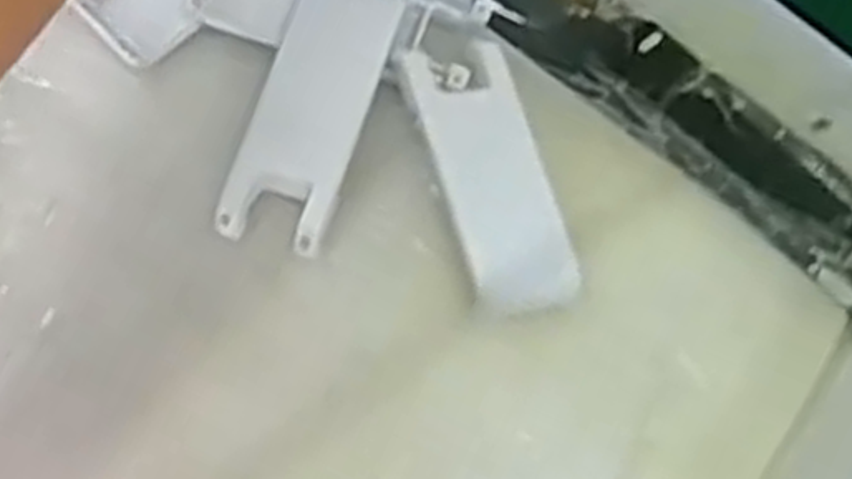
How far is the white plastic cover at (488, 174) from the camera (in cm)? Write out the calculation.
Opposite edges: (420, 45), (518, 315)
Real size ~ 9.9 cm
Size in pixels = sqrt((518 - 420)**2 + (315 - 45)**2) = 287 px
Focal length ~ 1240 px
Distance = focal length * real size / size in pixels = 1240 * 9.9 / 287 = 42.8 cm
